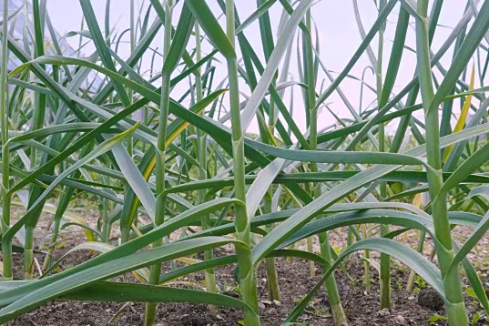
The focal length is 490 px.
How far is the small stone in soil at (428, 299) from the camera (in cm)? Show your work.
Opposite edges: (417, 300), (443, 300)
Real size ~ 4.3 cm
Apparent size = 443 - 417 = 26 px
Depth = focal length * real size / apparent size = 490 * 4.3 / 26 = 81.0 cm
